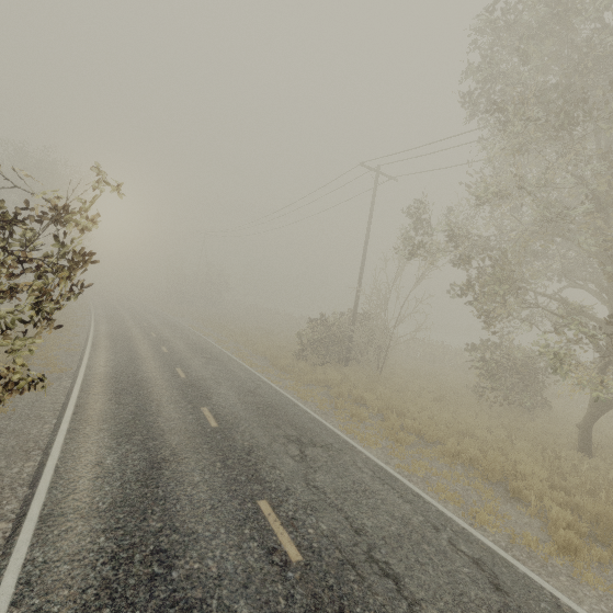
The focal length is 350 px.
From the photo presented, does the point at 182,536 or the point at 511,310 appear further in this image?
the point at 511,310

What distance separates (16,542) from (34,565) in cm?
66

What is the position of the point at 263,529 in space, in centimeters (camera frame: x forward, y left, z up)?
(593, 72, -365)

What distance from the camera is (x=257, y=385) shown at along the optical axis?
47.9 ft

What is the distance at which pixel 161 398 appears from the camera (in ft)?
37.2

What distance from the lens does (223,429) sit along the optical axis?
31.5 feet

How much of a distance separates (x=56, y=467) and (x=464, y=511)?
8.47 m

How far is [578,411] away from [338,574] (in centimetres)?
1685

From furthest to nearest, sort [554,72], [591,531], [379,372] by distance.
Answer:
[379,372]
[554,72]
[591,531]

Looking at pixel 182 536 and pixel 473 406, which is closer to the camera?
pixel 182 536

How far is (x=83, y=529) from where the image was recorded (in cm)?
543

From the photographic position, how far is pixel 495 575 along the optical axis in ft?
19.1

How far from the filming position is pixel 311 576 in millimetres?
5121

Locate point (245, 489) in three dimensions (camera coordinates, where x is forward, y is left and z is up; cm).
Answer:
(696, 122, -355)

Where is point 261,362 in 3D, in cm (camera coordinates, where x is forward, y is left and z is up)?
(2024, 264, -318)

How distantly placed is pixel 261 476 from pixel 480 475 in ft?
19.3

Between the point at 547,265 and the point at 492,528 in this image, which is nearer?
the point at 492,528

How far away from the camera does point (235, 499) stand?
260 inches

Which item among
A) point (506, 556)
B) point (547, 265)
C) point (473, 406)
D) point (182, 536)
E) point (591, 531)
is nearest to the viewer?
point (182, 536)

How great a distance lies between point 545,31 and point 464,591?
13413 mm

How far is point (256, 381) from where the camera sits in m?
15.3

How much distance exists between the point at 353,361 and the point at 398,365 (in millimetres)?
3759
